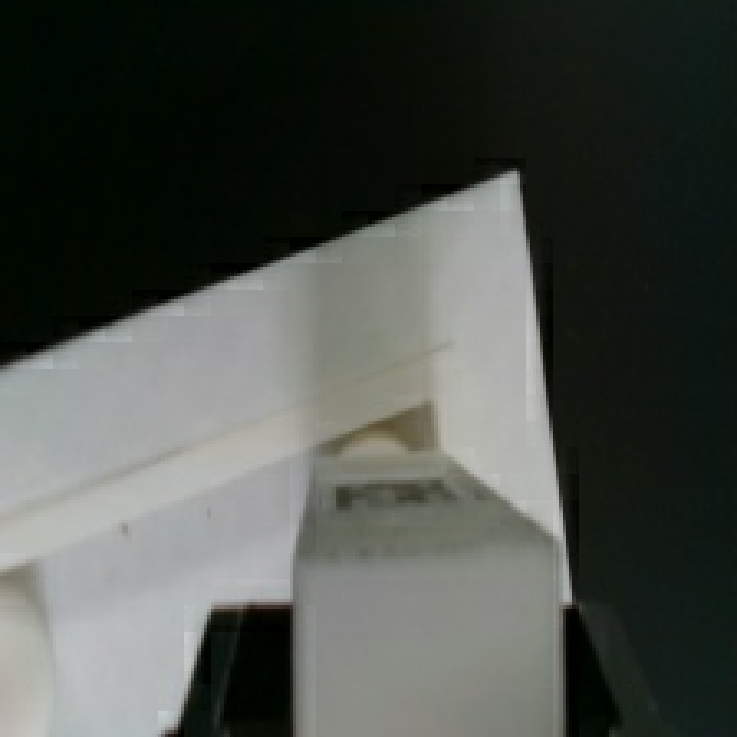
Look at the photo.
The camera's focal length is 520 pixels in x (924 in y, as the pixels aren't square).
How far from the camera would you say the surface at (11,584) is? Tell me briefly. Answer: About 146 mm.
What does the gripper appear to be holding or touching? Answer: A pale grey, box-shaped block
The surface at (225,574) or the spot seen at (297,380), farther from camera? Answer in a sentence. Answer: The surface at (225,574) is the more distant one.
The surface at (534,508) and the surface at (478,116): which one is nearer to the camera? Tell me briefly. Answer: Closer: the surface at (534,508)
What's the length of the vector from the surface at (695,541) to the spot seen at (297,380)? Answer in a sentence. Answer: The distance is about 122 mm.
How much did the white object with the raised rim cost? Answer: I can't tell what it cost from a photo.
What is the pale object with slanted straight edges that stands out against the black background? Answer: A white tray or shallow box
